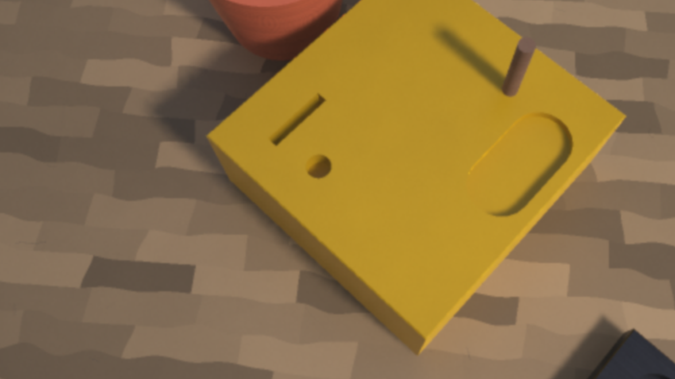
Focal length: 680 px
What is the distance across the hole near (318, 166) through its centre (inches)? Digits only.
0.4

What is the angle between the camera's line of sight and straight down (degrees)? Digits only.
21

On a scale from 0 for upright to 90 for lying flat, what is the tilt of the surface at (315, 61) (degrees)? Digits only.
90

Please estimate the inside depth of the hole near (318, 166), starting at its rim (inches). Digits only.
0.3

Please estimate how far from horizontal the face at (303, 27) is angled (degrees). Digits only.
81

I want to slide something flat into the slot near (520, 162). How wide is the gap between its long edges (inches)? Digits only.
1.0

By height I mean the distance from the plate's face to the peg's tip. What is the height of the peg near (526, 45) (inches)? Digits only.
1.3

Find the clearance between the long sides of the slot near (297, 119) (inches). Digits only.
0.2

